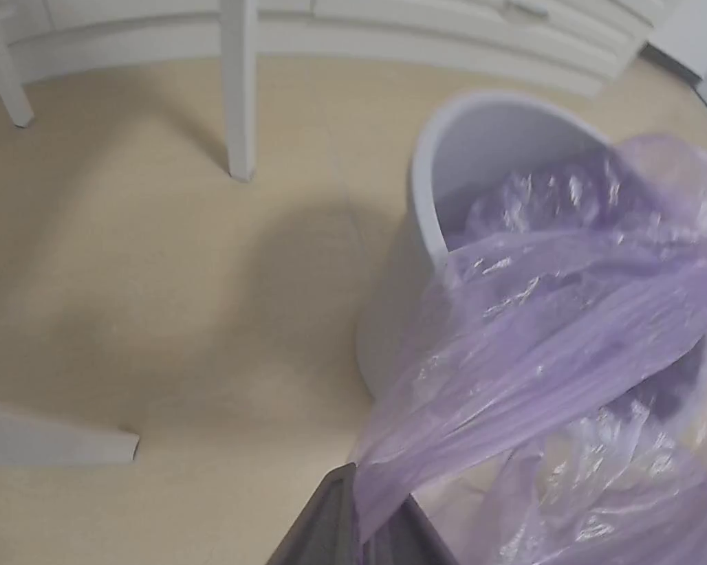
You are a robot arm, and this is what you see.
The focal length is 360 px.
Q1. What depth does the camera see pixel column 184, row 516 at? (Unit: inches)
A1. About 10.4 inches.

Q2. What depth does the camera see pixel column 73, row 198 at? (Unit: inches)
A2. About 14.5 inches.

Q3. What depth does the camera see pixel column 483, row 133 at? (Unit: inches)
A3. About 9.1 inches.

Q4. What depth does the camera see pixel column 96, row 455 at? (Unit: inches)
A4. About 8.3 inches.

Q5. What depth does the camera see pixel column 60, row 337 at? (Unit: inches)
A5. About 11.8 inches.

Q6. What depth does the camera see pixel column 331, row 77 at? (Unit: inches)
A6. About 22.0 inches.

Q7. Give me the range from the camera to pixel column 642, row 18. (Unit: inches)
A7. About 21.5 inches.

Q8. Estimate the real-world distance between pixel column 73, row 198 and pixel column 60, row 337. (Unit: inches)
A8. About 7.1 inches.

